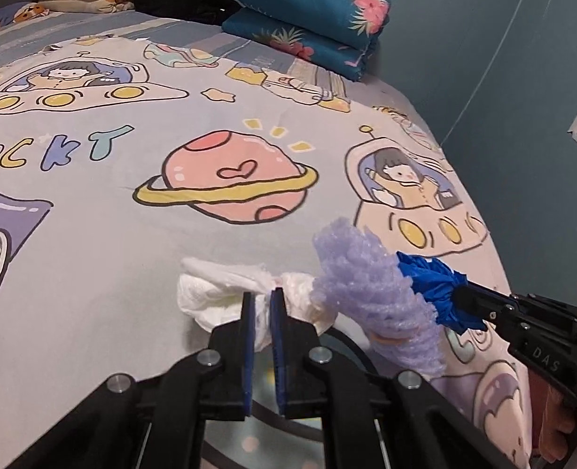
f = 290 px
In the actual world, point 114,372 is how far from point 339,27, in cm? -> I get 111.2 cm.
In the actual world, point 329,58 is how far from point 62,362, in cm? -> I get 115.7 cm.
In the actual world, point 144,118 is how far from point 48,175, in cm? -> I get 14.4 cm.
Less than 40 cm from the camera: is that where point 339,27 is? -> No
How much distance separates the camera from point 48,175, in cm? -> Maybe 19.5 cm.
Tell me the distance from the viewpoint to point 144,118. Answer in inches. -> Approximately 11.8 in.
